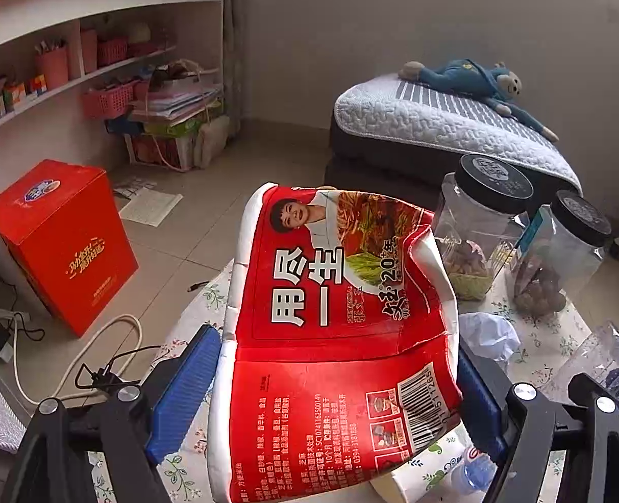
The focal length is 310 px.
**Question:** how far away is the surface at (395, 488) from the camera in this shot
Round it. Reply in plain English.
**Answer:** I'd estimate 18 cm.

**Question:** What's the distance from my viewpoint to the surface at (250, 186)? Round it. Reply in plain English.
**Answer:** Somewhere near 101 cm.

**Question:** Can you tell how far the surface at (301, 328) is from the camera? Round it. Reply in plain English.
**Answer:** The depth is 11 cm.

